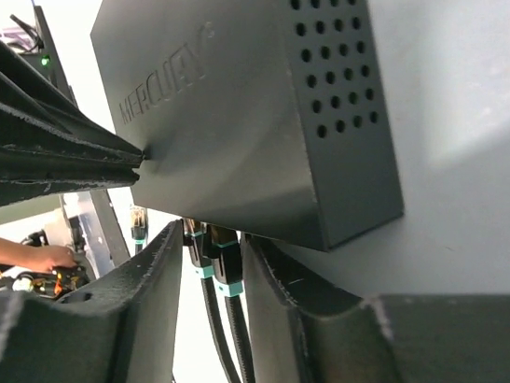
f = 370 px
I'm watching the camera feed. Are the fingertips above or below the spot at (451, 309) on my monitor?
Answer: above
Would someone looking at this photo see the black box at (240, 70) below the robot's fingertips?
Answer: no
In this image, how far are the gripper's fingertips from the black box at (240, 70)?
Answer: approximately 8.0 centimeters
